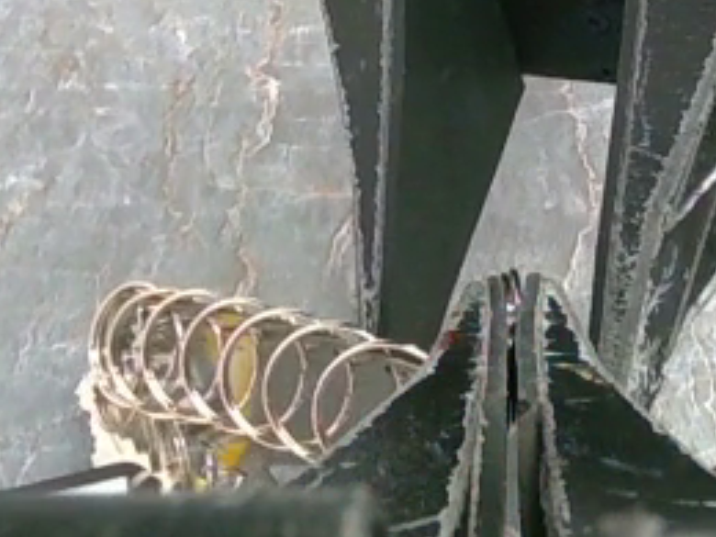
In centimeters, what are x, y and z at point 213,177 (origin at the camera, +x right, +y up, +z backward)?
(-4.5, 3.0, -35.6)

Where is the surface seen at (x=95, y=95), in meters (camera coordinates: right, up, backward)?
(-0.088, 0.060, -0.381)

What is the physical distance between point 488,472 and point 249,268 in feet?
0.812

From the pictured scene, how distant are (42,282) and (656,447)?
268 mm

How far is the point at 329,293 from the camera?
325mm

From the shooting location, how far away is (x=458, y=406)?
0.101 meters

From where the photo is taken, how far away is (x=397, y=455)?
0.298 feet

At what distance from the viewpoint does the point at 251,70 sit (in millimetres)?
388

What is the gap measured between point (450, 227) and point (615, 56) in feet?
0.161

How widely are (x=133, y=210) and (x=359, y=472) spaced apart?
27.1 cm

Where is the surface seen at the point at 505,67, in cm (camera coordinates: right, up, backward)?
(2.9, 4.0, -21.3)

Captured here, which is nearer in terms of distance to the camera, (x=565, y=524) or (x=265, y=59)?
(x=565, y=524)

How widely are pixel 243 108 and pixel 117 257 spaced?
7.1cm

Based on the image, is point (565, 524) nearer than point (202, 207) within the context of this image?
Yes

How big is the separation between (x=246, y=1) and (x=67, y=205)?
4.40 inches

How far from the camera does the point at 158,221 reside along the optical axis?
34.5 centimetres

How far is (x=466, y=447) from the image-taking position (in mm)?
91

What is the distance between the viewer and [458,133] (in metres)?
0.195

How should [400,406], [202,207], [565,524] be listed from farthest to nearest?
[202,207] → [400,406] → [565,524]

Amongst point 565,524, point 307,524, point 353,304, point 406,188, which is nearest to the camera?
point 307,524

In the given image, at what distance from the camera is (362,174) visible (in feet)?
0.586

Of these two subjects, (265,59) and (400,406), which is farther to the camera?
(265,59)

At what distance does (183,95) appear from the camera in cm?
38.0
